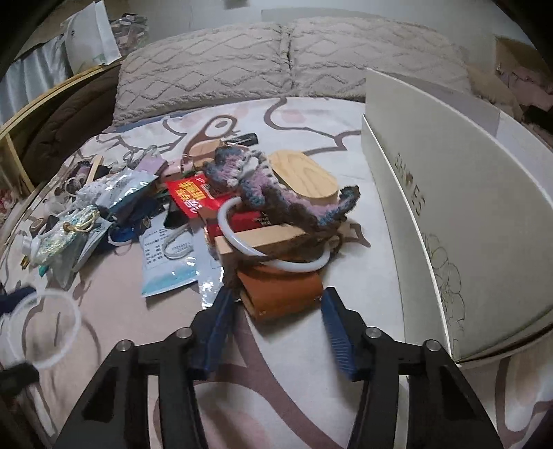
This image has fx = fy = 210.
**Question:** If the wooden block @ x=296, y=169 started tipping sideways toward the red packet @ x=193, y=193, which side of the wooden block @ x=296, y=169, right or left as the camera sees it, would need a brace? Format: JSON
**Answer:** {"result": "left"}

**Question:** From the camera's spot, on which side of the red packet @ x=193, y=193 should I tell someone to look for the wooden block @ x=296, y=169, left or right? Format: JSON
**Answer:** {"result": "right"}

